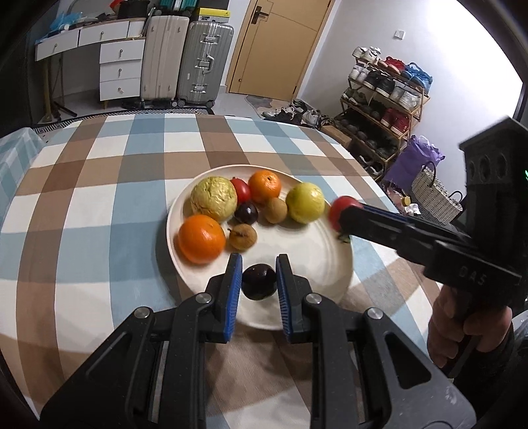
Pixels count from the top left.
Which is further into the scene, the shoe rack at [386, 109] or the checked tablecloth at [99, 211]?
The shoe rack is further away.

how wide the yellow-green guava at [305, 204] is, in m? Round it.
0.06m wide.

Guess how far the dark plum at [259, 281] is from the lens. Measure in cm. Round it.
The depth is 12cm.

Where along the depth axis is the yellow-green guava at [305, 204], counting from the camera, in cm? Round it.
Looks like 29cm.

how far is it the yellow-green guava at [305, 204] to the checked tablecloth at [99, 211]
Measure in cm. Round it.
Somewhere around 31cm.

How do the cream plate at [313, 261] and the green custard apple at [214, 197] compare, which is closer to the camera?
The green custard apple, it seems.

